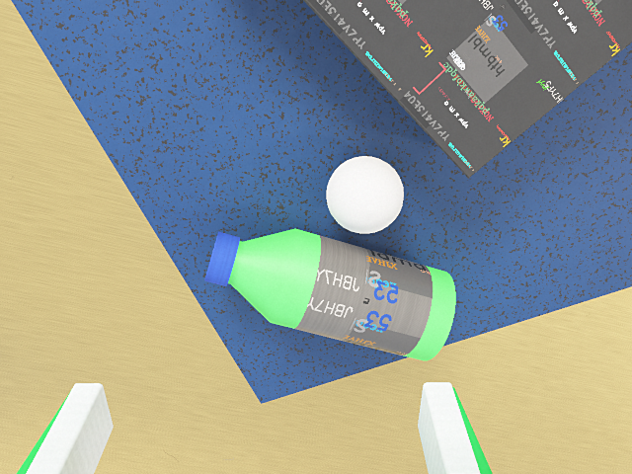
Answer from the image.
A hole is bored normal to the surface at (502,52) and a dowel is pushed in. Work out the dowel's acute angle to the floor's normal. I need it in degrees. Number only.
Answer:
0
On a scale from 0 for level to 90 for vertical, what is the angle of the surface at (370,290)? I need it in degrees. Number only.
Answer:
40
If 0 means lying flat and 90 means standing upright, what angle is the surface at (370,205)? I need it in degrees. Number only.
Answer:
9
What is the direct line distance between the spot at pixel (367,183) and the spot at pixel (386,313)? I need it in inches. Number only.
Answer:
3.0
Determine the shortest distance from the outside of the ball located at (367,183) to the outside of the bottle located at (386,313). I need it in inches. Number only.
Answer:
0.4
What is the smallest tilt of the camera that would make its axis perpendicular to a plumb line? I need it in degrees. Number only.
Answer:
61
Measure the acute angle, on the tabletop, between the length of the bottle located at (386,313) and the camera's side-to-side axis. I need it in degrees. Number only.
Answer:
19
